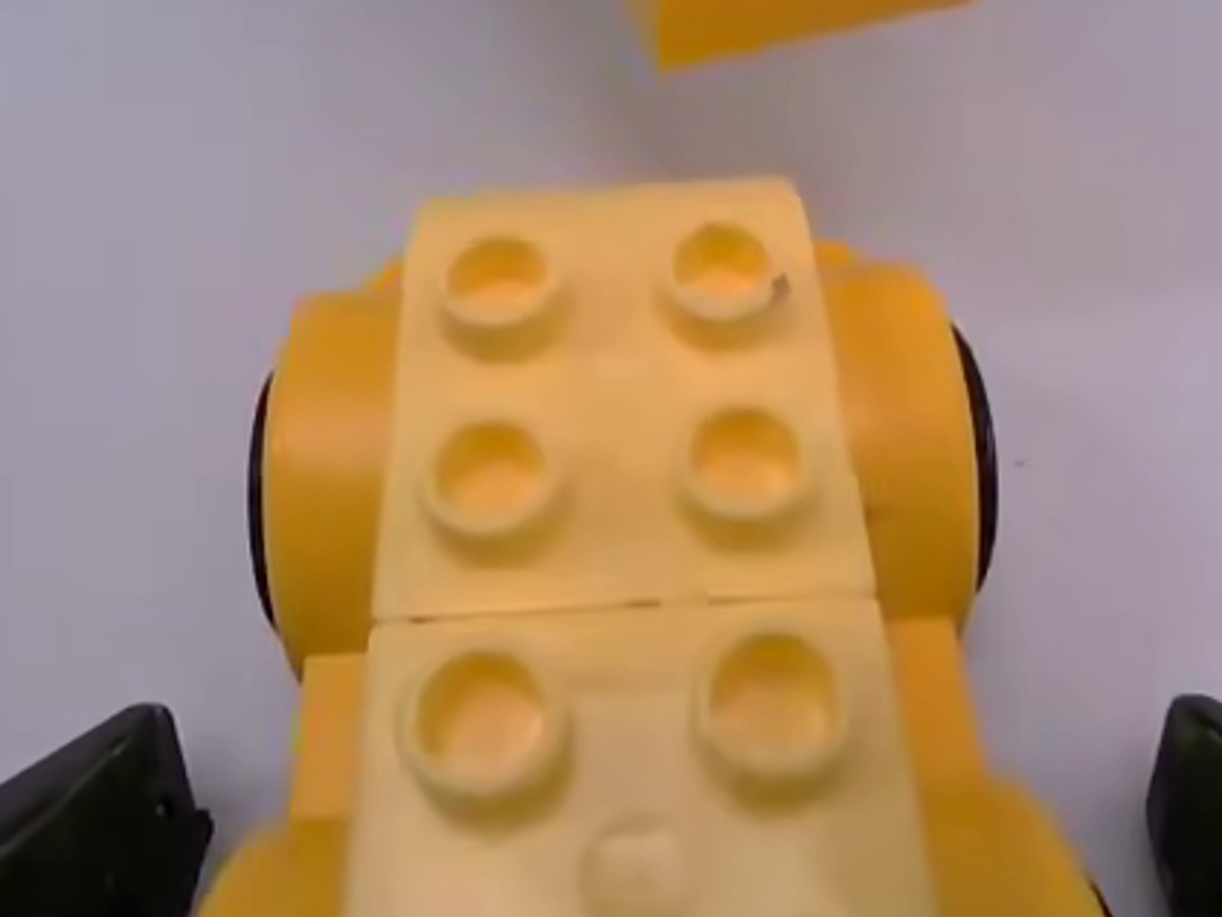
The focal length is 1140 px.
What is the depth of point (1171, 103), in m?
0.158
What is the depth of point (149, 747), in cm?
8.8
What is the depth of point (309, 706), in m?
0.079
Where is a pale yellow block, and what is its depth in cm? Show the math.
Position in the image: (640, 816)
Opposite edges: (358, 816), (918, 816)
Apparent size = 918 - 358 = 560 px
Real size ≈ 3.1 cm
Distance from the camera = focal length · real size / apparent size = 1140 · 3.1 / 560 = 6.3 cm
